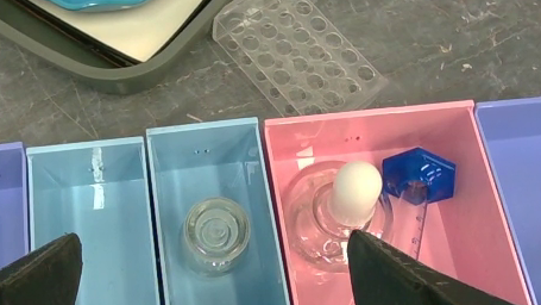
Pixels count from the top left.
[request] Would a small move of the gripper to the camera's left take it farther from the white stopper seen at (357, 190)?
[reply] yes
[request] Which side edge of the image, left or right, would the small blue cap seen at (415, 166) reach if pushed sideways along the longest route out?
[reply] left
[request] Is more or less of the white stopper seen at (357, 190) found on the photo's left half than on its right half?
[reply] less
